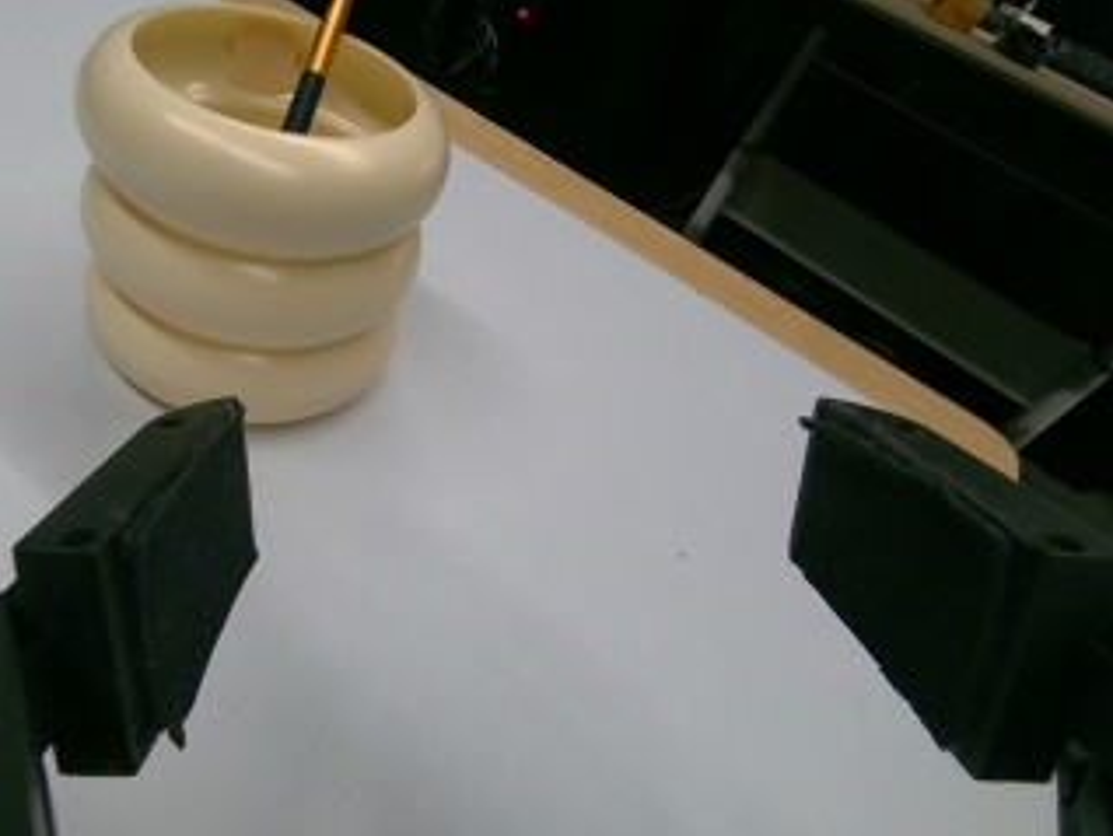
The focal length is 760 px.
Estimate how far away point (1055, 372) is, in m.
1.416
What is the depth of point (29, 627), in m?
0.065
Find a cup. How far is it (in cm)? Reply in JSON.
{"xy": [250, 218], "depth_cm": 18.9}
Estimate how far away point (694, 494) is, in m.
0.289
